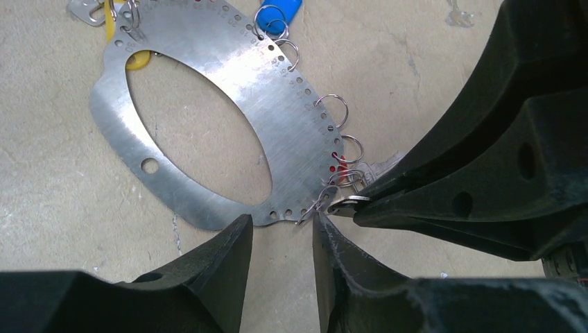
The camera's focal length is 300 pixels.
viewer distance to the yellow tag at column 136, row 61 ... 17.4 centimetres
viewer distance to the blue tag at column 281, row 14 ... 20.8 centimetres
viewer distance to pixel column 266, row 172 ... 18.5 centimetres
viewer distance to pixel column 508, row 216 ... 7.1 centimetres
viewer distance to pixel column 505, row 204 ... 7.1 centimetres
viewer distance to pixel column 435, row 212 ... 10.3 centimetres
